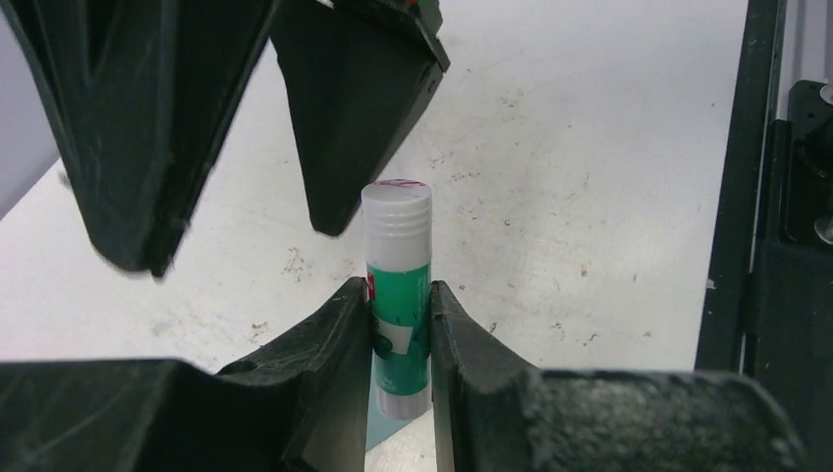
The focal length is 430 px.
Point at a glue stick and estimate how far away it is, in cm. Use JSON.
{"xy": [394, 199], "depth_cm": 11.3}
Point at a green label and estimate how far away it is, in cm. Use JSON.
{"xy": [400, 289], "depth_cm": 12.1}
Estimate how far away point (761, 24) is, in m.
0.496
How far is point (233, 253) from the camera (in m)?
0.422
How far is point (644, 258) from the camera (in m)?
0.377
